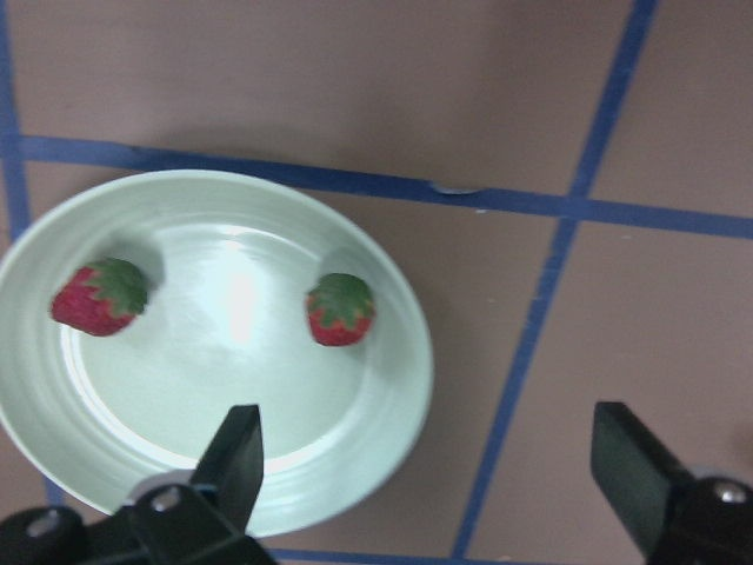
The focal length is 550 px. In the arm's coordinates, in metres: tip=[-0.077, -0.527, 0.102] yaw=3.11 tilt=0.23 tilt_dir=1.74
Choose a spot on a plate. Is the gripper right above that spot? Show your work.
Plate: at (113, 411)
Spot straight below the gripper: (408, 297)
Error right in the picture ~ -0.145 m
Error up in the picture ~ -0.069 m
Picture right, in the arm's axes = (cos(yaw), sin(yaw)) = (cos(3.11), sin(3.11)) = (-1.000, 0.032)
Picture up, in the arm's axes = (-sin(yaw), cos(yaw)) = (-0.032, -1.000)
Move = error right * picture right + error up * picture up = -0.145 * (-1.000, 0.032) + (-0.069) * (-0.032, -1.000) = (0.147, 0.064) m
Target = tip + move = (-0.077, -0.527) + (0.147, 0.064) = (0.070, -0.463) m
Distance to move = sqrt(0.147**2 + 0.064**2) = 0.160 m
Lined up (within 0.02 m)? 0.160 >= 0.02, so no
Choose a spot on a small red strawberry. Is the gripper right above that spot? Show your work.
Small red strawberry: at (100, 300)
Spot straight below the gripper: (408, 297)
Error right in the picture ~ -0.122 m
Error up in the picture ~ 0.006 m
Picture right, in the arm's axes = (cos(yaw), sin(yaw)) = (cos(3.11), sin(3.11)) = (-1.000, 0.032)
Picture up, in the arm's axes = (-sin(yaw), cos(yaw)) = (-0.032, -1.000)
Move = error right * picture right + error up * picture up = -0.122 * (-1.000, 0.032) + 0.006 * (-0.032, -1.000) = (0.122, -0.010) m
Target = tip + move = (-0.077, -0.527) + (0.122, -0.010) = (0.045, -0.537) m
Distance to move = sqrt(0.122**2 + (-0.010)**2) = 0.122 m
Lined up (within 0.02 m)? 0.122 >= 0.02, so no
